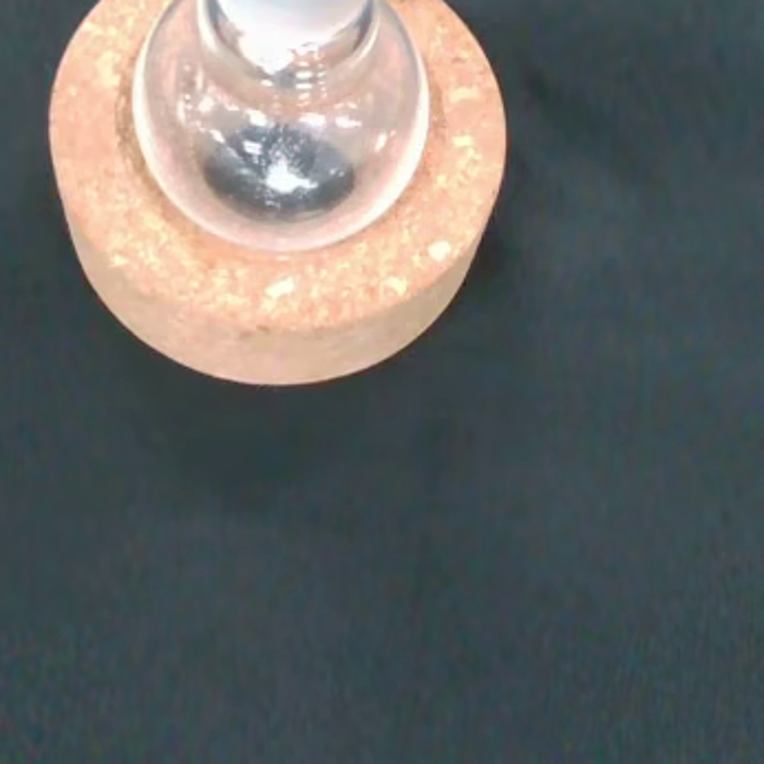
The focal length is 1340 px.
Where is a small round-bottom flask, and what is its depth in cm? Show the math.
Position in the image: (281, 82)
Edges: (145, 42), (410, 38)
Span in the image = √((410 - 145)² + (42 - 38)²) = 265 px
True span ≈ 4.4 cm
Distance = focal length × true span / span in the image = 1340 × 4.4 / 265 = 22.2 cm
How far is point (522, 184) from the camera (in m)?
0.27
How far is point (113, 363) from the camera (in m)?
0.24
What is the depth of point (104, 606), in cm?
22.5
